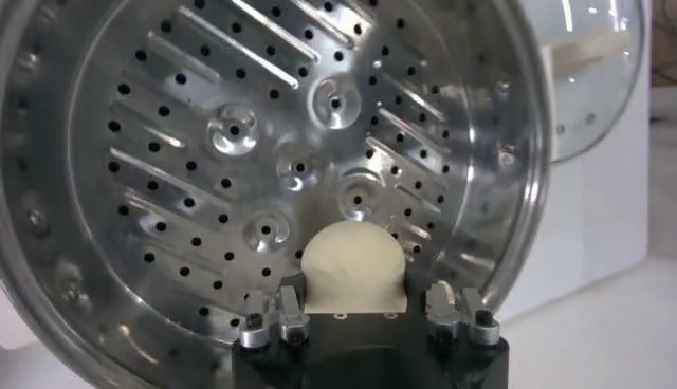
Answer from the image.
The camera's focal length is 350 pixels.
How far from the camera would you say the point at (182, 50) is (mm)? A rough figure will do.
The scene depth at the point at (182, 50) is 210 mm.
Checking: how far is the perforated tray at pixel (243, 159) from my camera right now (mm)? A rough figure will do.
The range from the camera to the perforated tray at pixel (243, 159) is 231 mm.
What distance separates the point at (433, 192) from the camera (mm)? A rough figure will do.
Measured from the camera, the point at (433, 192) is 274 mm away.
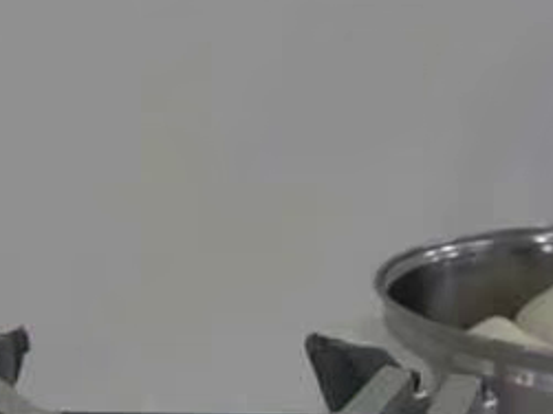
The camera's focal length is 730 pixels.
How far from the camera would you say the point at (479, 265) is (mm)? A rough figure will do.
The scene depth at the point at (479, 265) is 531 mm.
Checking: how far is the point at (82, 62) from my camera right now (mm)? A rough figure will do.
The range from the camera to the point at (82, 62) is 716 mm.
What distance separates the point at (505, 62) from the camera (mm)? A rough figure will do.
Measured from the camera, the point at (505, 62) is 746 mm away.
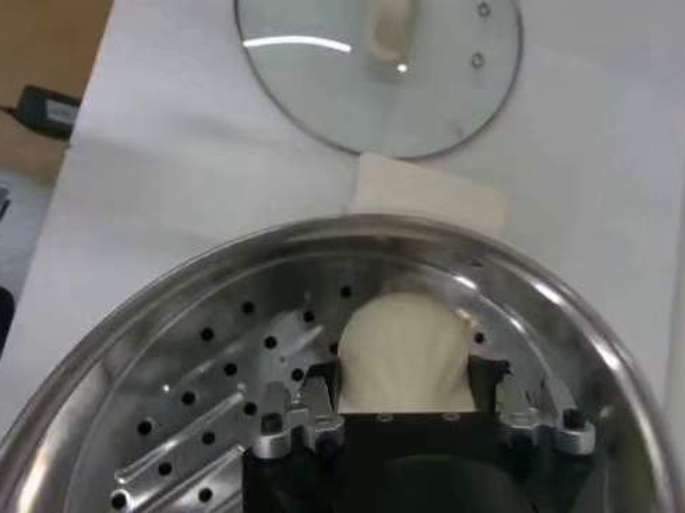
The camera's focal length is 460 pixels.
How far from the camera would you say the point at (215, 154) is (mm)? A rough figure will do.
The scene depth at the point at (215, 154) is 408 mm.
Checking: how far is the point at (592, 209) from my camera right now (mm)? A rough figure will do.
The range from the camera to the point at (592, 209) is 418 mm.
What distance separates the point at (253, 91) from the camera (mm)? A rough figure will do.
Measured from the camera, the point at (253, 91) is 420 mm away.
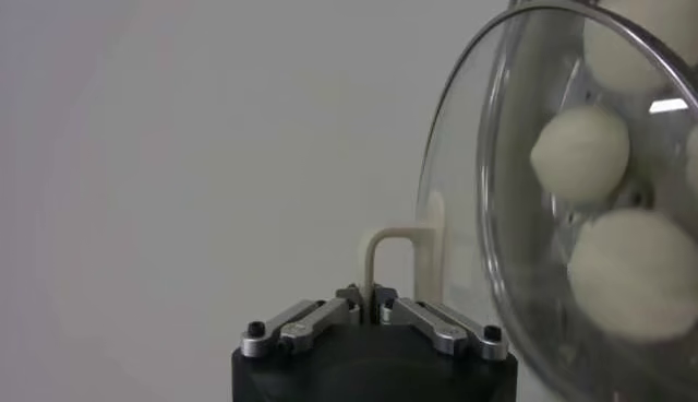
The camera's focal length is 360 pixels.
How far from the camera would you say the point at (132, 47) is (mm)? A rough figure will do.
The scene depth at the point at (132, 47) is 543 mm.
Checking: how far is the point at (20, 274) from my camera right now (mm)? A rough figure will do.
The range from the camera to the point at (20, 274) is 596 mm.
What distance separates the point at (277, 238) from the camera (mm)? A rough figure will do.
Measured from the camera, the point at (277, 238) is 563 mm away.
